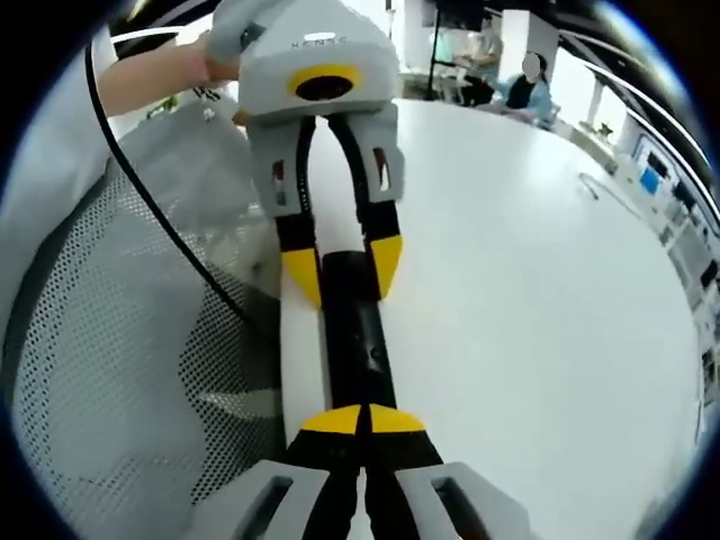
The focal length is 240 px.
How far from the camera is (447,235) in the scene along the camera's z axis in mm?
212

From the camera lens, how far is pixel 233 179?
190mm

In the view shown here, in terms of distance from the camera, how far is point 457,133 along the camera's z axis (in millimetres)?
375

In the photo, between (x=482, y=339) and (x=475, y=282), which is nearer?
(x=482, y=339)

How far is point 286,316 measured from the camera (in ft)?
0.552

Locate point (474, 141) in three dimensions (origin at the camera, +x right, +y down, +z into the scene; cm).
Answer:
(22.3, -29.4, 35.8)

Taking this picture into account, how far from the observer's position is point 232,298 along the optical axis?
0.572 ft

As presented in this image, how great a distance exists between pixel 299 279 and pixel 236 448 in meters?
0.125

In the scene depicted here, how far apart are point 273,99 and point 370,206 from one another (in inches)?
3.26

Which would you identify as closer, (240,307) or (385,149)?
(385,149)

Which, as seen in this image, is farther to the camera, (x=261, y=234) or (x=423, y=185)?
(x=423, y=185)

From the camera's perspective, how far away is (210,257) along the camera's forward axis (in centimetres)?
17.0

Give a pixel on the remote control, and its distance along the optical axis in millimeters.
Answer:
(358, 338), 143 millimeters

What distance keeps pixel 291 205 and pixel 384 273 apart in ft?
0.236

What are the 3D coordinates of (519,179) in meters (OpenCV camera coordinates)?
(0.255, -0.179, 0.288)

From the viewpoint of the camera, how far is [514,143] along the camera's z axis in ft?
1.281

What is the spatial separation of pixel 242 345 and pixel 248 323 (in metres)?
0.020

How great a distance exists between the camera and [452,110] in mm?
494
